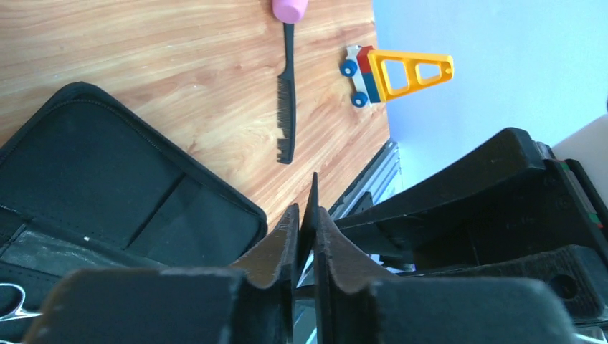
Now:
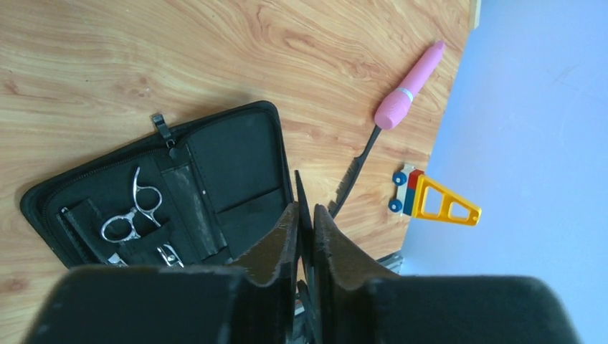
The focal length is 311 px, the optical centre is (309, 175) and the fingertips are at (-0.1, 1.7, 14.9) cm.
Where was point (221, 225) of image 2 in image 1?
[145, 254]
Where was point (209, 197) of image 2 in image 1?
[99, 239]
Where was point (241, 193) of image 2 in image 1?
[141, 209]
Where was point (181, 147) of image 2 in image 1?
out of view
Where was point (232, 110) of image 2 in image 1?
[28, 125]
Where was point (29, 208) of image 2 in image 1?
out of view
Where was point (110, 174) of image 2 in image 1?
out of view
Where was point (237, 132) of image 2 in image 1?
[64, 148]
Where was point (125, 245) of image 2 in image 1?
out of view
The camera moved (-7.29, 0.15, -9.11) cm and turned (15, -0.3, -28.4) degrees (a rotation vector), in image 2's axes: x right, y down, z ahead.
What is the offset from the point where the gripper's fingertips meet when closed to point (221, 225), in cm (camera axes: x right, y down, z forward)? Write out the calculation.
Match in image 1: (145, 254)
Lens distortion: small
Without the rotation = (145, 254) rotated by (-15, 0.3, 28.4) degrees = (97, 247)
Parallax in x = 97 - 221 = -124 px
Pixels from centre = 97 - 309 = -212 px
Depth = (focal length * move right - pixels from centre * move ahead) / parallax = (311 * (-7.29) - (-212) * (-9.11)) / (-124) = (-2267.19 - 1931.32) / (-124) = -4198.51 / (-124) = 33.9 cm
Right of the camera = (x - centre x) * depth / focal length = (221 - 309) * 33.9 / 311 = -9.6 cm
Down from the camera = (y - centre y) * depth / focal length = (225 - 175) * 33.9 / 311 = 5.5 cm
Offset = (right, down, depth) - fingertips = (-9.6, 5.5, 33.9) - (-0.1, 1.7, 14.9) = (-9.5, 3.8, 19.0) cm
Between the fingers? no
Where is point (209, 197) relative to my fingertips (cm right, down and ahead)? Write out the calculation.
Match in image 1: (99, 239)
Lens distortion: small
Without the rotation = (99, 239) rotated by (-15, 0.3, 28.4) degrees = (67, 210)
Parallax in x = 67 - 209 = -142 px
Pixels from centre = 67 - 309 = -242 px
Depth = (focal length * move right - pixels from centre * move ahead) / parallax = (311 * (-7.29) - (-242) * (-9.11)) / (-142) = (-2267.19 - 2204.62) / (-142) = -4471.81 / (-142) = 31.5 cm
Right of the camera = (x - centre x) * depth / focal length = (209 - 309) * 31.5 / 311 = -10.1 cm
Down from the camera = (y - centre y) * depth / focal length = (197 - 175) * 31.5 / 311 = 2.2 cm
Offset = (right, down, depth) - fingertips = (-10.1, 2.2, 31.5) - (-0.1, 1.7, 14.9) = (-10.0, 0.5, 16.6) cm
Between the fingers? no
